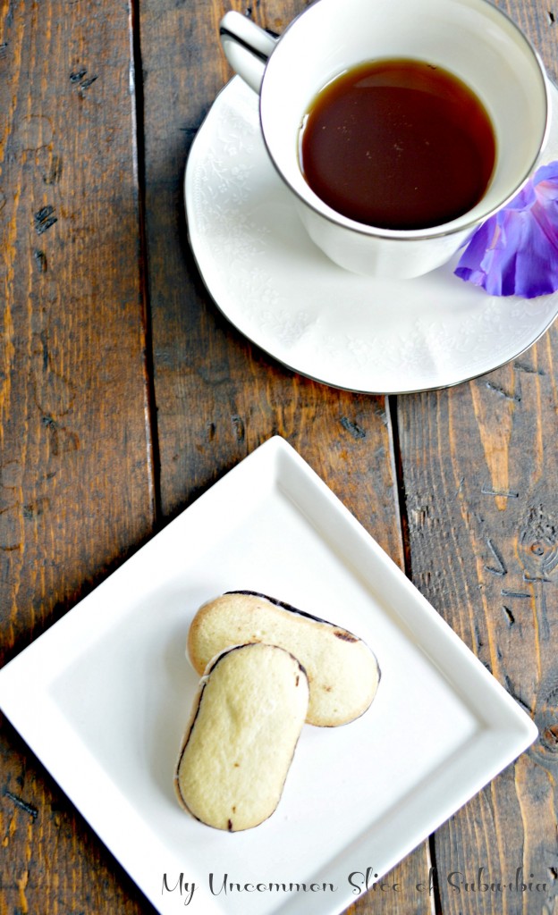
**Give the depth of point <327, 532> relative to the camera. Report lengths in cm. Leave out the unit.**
39.7

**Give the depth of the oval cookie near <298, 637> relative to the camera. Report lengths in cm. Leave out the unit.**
37.8

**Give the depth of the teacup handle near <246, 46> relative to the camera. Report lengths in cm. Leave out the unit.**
35.8

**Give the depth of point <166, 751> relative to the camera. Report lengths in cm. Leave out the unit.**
38.3

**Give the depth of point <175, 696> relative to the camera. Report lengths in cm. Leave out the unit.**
38.7

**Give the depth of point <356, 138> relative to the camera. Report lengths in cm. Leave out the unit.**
37.7

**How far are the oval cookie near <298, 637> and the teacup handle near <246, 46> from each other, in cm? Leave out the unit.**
17.4

